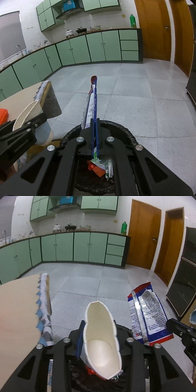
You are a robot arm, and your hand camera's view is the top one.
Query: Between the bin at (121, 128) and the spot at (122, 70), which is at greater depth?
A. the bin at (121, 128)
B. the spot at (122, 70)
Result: B
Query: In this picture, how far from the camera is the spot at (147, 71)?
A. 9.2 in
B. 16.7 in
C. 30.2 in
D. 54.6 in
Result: D
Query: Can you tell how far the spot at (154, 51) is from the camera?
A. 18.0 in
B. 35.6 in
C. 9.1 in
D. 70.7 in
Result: D
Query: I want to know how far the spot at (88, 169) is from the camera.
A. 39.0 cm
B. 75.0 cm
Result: A
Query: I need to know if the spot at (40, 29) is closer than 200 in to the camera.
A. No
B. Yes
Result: B
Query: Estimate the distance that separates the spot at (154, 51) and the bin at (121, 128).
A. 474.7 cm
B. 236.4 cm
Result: B
